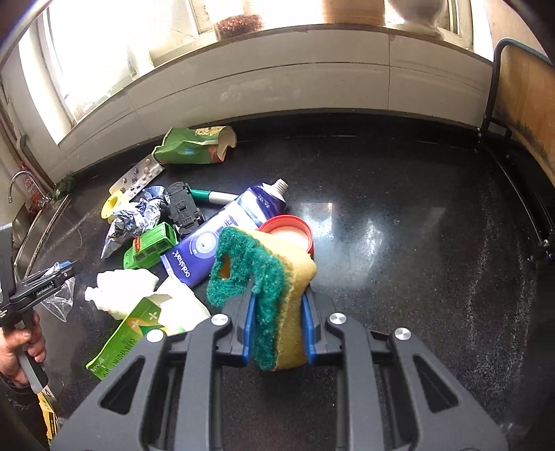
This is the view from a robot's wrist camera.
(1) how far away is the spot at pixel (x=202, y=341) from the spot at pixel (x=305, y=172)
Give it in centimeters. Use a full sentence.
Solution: The vector from the spot at pixel (x=305, y=172) to the spot at pixel (x=202, y=341) has a length of 22.5 centimeters.
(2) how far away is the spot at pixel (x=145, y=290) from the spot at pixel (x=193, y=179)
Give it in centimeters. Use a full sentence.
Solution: The vector from the spot at pixel (x=193, y=179) to the spot at pixel (x=145, y=290) has a length of 18.2 centimeters.
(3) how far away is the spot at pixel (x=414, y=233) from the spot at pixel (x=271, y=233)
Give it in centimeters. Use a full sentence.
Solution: The vector from the spot at pixel (x=271, y=233) to the spot at pixel (x=414, y=233) has a length of 13.8 centimeters.
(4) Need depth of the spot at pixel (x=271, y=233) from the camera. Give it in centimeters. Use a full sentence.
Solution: The distance between the camera and the spot at pixel (x=271, y=233) comes out to 19.4 centimeters.
